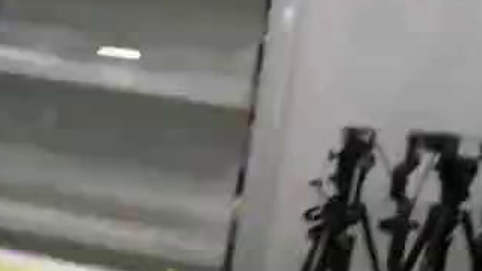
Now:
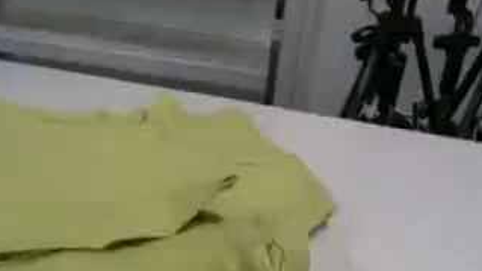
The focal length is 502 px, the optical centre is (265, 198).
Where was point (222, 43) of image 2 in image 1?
[182, 216]
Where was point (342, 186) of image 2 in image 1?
out of view
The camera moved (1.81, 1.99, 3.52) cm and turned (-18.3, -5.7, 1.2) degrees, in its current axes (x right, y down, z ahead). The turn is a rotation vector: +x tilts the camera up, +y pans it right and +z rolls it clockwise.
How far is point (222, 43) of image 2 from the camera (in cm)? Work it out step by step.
Match in image 1: (182, 216)
Lens distortion: small
Without the rotation = (182, 216) rotated by (18.3, 5.7, -1.2) degrees = (229, 54)
Shift in y = 54 - 43 = 11 px
Pixels from centre = 54 - 198 = -144 px
Depth = (focal length × move down - pixels from centre × move ahead) / shift = (502 × 1.99 - (-144) × 3.52) / 11 = (998.98 - (-506.88)) / 11 = 1505.86 / 11 = 136.9 cm
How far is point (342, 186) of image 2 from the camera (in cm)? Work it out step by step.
Match in image 1: out of view, so can't triangulate
Depth ≈ 42.6 cm
